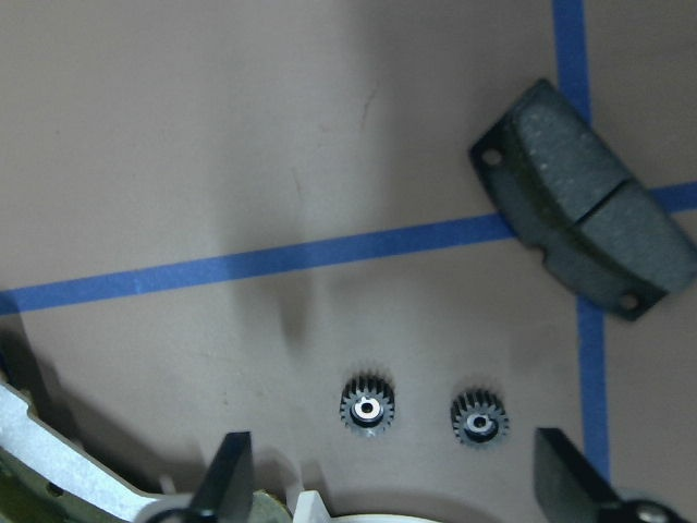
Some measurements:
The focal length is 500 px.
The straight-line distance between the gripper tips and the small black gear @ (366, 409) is 4.4 centimeters.
